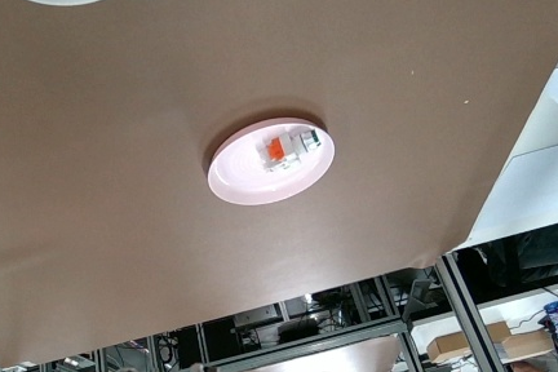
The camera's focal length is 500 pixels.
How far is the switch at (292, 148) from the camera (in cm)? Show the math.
Actual size ≈ 8.0 cm
Edge pixels: (262, 160), (319, 139)
Size in pixels = √((319 - 262)² + (160 - 139)²) = 61 px
Depth = focal length · actual size / size in pixels = 500 · 8.0 / 61 = 65.6 cm
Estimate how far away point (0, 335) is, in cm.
109.2
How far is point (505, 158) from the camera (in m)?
0.84
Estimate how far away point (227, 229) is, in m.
0.87
